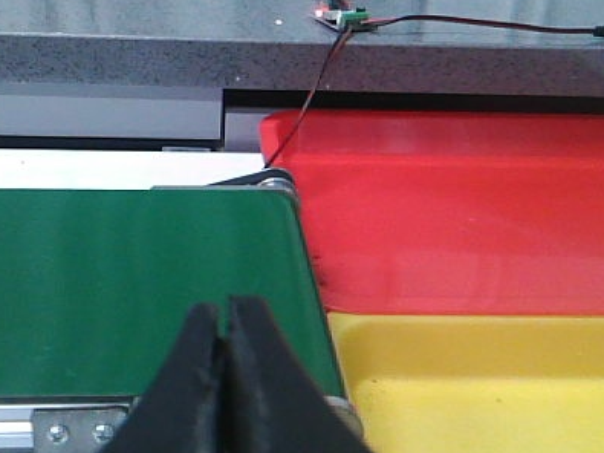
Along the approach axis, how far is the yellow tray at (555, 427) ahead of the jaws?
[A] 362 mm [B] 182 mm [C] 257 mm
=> B
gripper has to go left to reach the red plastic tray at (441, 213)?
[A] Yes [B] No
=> B
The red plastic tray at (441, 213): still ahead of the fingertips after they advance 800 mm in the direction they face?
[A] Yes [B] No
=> B
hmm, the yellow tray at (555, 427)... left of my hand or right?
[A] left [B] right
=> B
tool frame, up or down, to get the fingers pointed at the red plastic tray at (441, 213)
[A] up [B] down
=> B
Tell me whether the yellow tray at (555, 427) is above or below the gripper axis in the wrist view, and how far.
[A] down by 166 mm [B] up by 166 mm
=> A
